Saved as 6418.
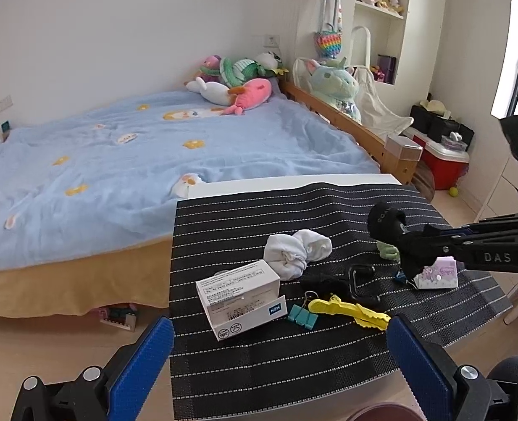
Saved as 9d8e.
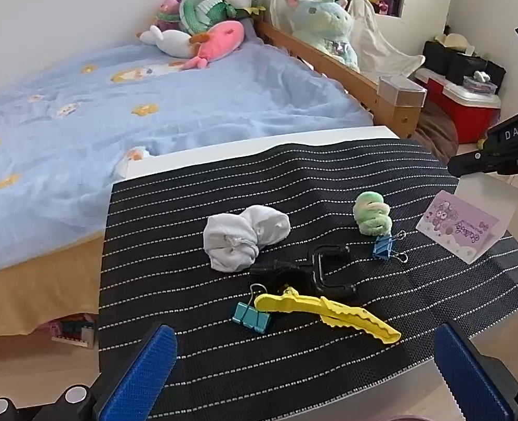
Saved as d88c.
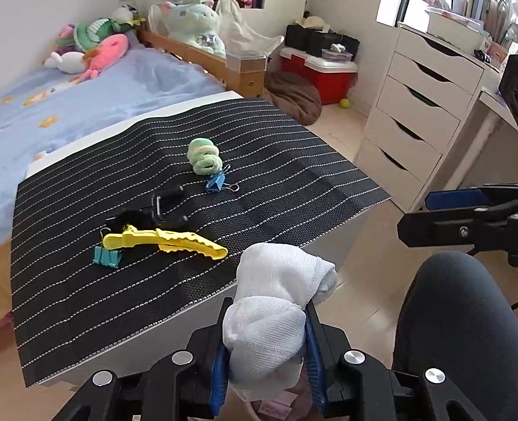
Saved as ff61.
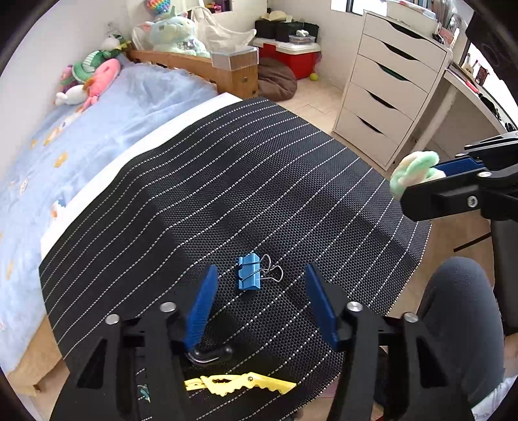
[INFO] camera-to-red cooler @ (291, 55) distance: 96.1 centimetres
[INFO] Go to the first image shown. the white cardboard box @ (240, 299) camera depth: 19.7 centimetres
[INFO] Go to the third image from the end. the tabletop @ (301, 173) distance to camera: 35.8 centimetres
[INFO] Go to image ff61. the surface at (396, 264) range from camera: 14.8 centimetres
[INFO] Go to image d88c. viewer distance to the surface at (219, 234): 23.7 centimetres
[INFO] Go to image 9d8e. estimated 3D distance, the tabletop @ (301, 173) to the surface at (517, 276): 26.2 centimetres
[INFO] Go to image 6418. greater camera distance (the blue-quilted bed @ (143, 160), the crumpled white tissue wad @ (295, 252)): the blue-quilted bed
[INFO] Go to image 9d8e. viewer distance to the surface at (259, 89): 78.8 centimetres
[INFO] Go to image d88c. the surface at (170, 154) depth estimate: 31.4 centimetres
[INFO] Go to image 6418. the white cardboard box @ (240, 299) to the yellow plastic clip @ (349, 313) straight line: 10.4 centimetres
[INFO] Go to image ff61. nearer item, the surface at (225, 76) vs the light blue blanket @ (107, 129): the surface at (225, 76)
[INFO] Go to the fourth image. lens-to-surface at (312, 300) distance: 10.1 centimetres
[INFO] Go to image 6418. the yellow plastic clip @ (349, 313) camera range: 21.5 centimetres
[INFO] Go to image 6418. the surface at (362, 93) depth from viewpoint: 131.7 centimetres
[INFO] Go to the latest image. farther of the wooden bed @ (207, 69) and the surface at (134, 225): the wooden bed @ (207, 69)
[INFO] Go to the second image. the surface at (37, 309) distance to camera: 53.3 centimetres
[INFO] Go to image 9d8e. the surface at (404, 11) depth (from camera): 126.9 centimetres
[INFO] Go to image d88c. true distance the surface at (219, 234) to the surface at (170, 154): 13.9 centimetres
